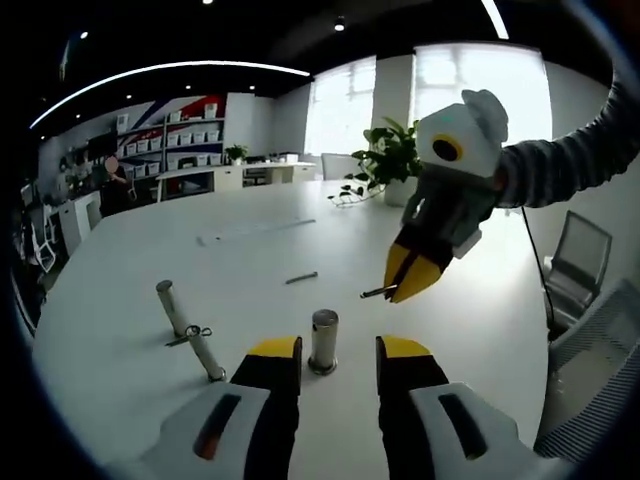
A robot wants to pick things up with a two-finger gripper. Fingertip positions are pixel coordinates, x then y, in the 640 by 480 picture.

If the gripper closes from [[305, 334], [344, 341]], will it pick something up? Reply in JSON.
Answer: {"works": true}

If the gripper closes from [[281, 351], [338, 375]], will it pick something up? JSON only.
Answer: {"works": false, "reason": "slips"}

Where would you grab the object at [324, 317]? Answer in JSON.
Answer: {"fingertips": [[284, 350], [359, 336]]}

